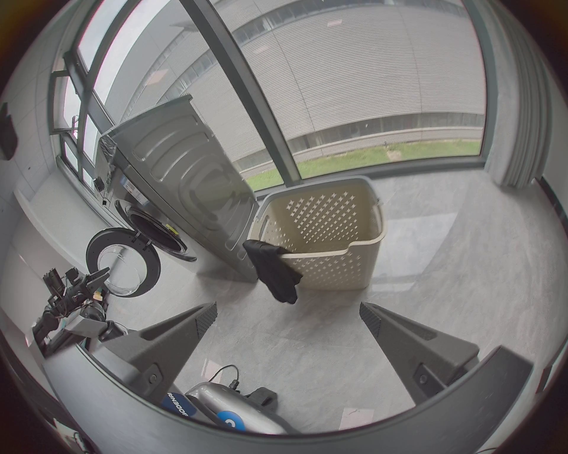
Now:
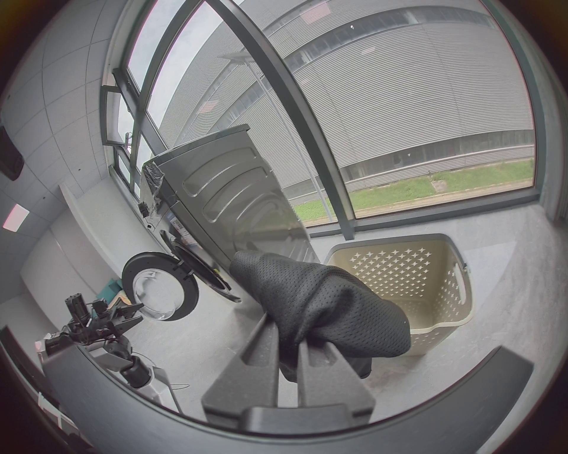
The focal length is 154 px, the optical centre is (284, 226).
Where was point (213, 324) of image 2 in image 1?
[179, 293]
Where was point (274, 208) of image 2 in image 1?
[216, 168]
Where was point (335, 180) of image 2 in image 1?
[277, 142]
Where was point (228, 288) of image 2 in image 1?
[184, 247]
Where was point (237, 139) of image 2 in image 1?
[180, 108]
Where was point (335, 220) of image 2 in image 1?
[282, 181]
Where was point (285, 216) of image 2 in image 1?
[227, 173]
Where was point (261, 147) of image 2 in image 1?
[207, 114]
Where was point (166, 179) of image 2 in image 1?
[118, 148]
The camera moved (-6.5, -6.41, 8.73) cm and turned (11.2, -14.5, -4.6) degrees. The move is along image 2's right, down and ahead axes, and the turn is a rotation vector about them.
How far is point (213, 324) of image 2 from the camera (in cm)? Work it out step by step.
In image 1: (179, 293)
Lens distortion: too large to triangulate
Depth by eye ≈ 91.5 cm
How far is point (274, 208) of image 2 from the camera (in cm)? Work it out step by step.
In image 1: (216, 168)
Lens distortion: too large to triangulate
Depth by eye ≈ 56.7 cm
